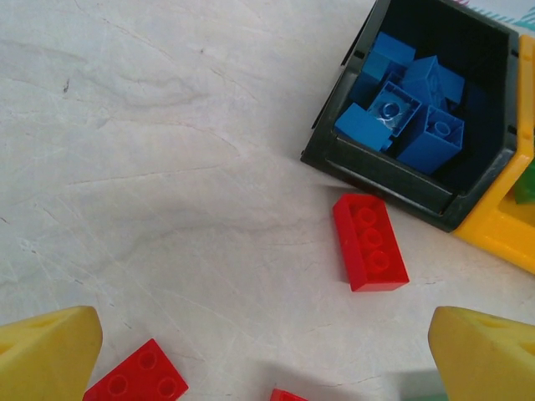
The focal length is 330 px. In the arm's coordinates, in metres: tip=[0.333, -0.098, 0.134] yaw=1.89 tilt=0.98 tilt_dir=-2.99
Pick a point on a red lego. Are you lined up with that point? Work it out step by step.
Red lego: pixel (369, 242)
Going straight down, the gripper lands at: (215, 353)
Gap right in the picture ≈ 0.093 m
Gap up in the picture ≈ 0.066 m
Picture right, in the arm's axes = (cos(yaw), sin(yaw)) = (cos(1.89), sin(1.89)) = (-0.314, 0.949)
Picture up, in the arm's axes = (-sin(yaw), cos(yaw)) = (-0.949, -0.314)
Move = gap right × picture right + gap up × picture up = 0.093 × (-0.314, 0.949) + 0.066 × (-0.949, -0.314) = (-0.092, 0.068) m
New position = tip + move = (0.333, -0.098) + (-0.092, 0.068) = (0.241, -0.030) m
Distance to move = √((-0.092)² + 0.068²) = 0.114 m
Lined up (within 0.02 m)? 0.114 ≥ 0.02, so no
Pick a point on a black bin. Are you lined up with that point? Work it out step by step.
Black bin: pixel (380, 179)
Going straight down, the gripper lands at: (215, 353)
Gap right in the picture ≈ 0.101 m
Gap up in the picture ≈ 0.109 m
Picture right, in the arm's axes = (cos(yaw), sin(yaw)) = (cos(1.89), sin(1.89)) = (-0.314, 0.949)
Picture up, in the arm's axes = (-sin(yaw), cos(yaw)) = (-0.949, -0.314)
Move = gap right × picture right + gap up × picture up = 0.101 × (-0.314, 0.949) + 0.109 × (-0.949, -0.314) = (-0.135, 0.062) m
New position = tip + move = (0.333, -0.098) + (-0.135, 0.062) = (0.198, -0.036) m
Distance to move = √((-0.135)² + 0.062²) = 0.149 m
Lined up (within 0.02 m)? 0.149 ≥ 0.02, so no
